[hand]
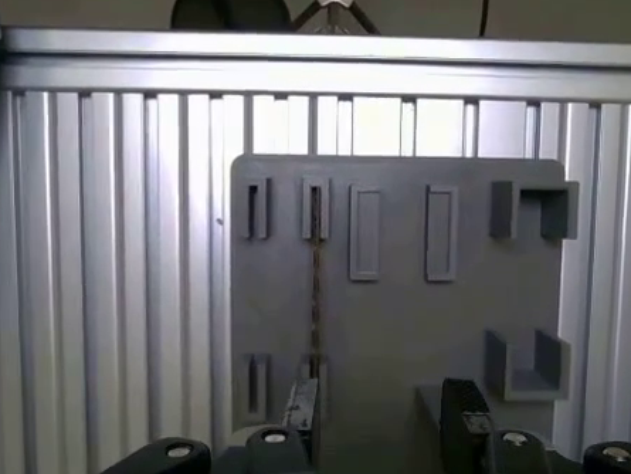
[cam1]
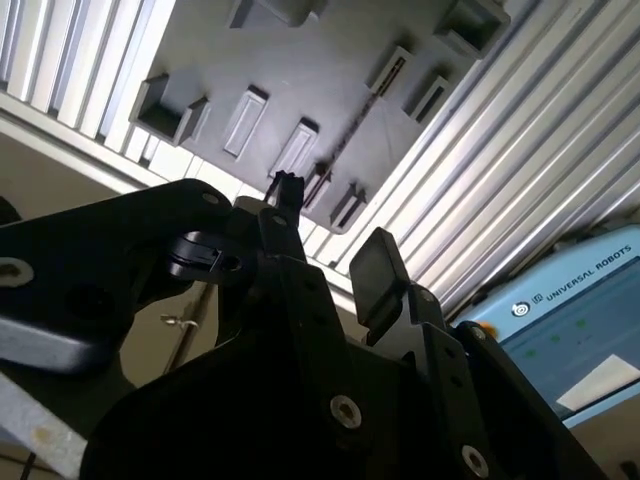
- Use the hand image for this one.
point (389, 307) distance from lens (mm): 347
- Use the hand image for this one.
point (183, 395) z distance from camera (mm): 358
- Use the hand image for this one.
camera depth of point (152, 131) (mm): 349
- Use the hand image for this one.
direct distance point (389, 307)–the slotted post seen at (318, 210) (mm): 76
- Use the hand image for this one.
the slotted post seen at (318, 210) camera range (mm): 329
